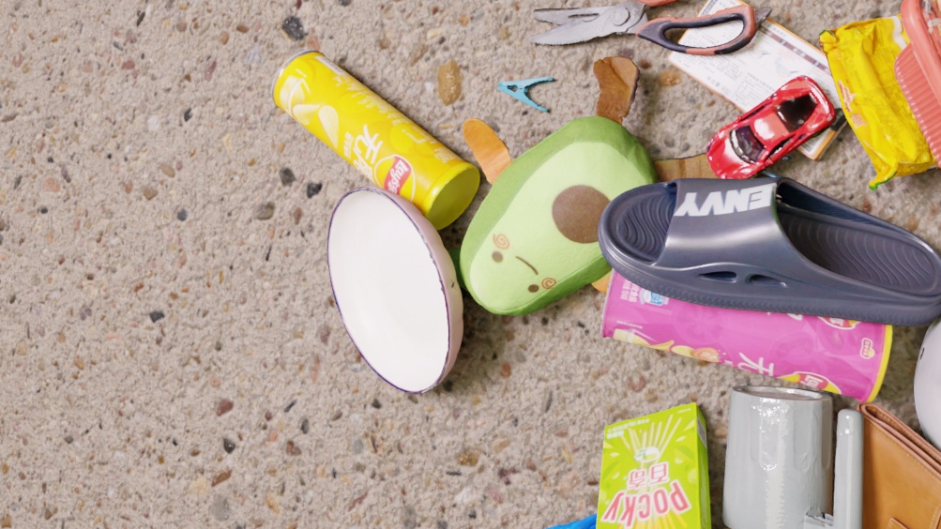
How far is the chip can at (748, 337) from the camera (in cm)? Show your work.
Opposite edges: (604, 307), (888, 364)
Physical span parallel to the image plane ≈ 22.4 cm
Span in pixels = √((888 - 604)² + (364 - 307)²) = 290 px
Focal length ≈ 860 px
Distance = focal length × physical span / span in pixels = 860 × 22.4 / 290 = 66.4 cm
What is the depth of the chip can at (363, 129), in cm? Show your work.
Opposite edges: (280, 68), (468, 207)
Physical span parallel to the image plane ≈ 22.1 cm
Span in pixels = √((468 - 280)² + (207 - 68)²) = 234 px
Distance = focal length × physical span / span in pixels = 860 × 22.1 / 234 = 81.2 cm
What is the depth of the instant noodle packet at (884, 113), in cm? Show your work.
Opposite edges: (857, 21), (909, 174)
Physical span parallel to the image plane ≈ 12.2 cm
Span in pixels = √((909 - 857)² + (174 - 21)²) = 162 px
Distance = focal length × physical span / span in pixels = 860 × 12.2 / 162 = 64.8 cm
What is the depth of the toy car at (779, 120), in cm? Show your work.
Opposite edges: (711, 169), (825, 93)
Physical span parallel to the image plane ≈ 10.8 cm
Span in pixels = √((825 - 711)² + (169 - 93)²) = 137 px
Distance = focal length × physical span / span in pixels = 860 × 10.8 / 137 = 67.8 cm
